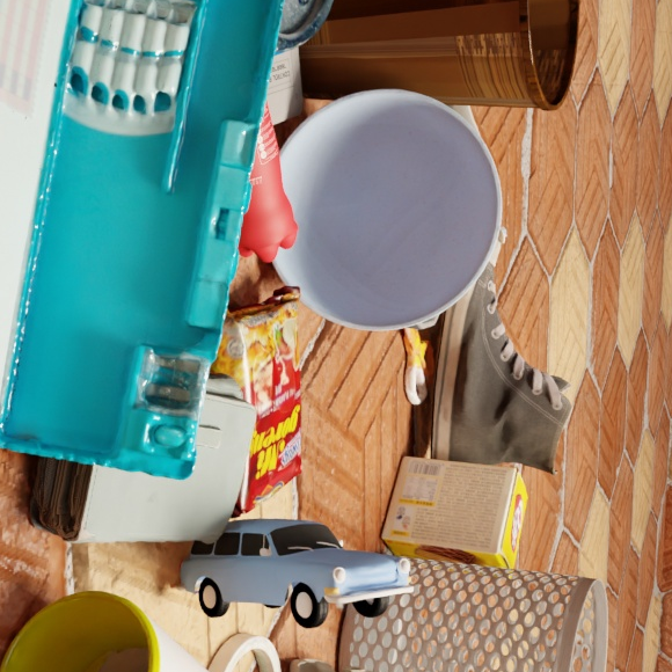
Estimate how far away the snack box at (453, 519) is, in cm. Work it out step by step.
Edges: (389, 503), (523, 519)
True size ≈ 11.8 cm
Size in the image = sqrt((523 - 389)^2 + (519 - 503)^2) = 135 px
Focal length ≈ 1060 px
Depth = focal length * true size / size in the image = 1060 * 11.8 / 135 = 92.7 cm
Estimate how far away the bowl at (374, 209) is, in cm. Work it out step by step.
Edges: (385, 89), (385, 331)
True size ≈ 16.0 cm
Size in the image = 331 - 89 = 242 px
Depth = focal length * true size / size in the image = 1060 * 16.0 / 242 = 70.1 cm
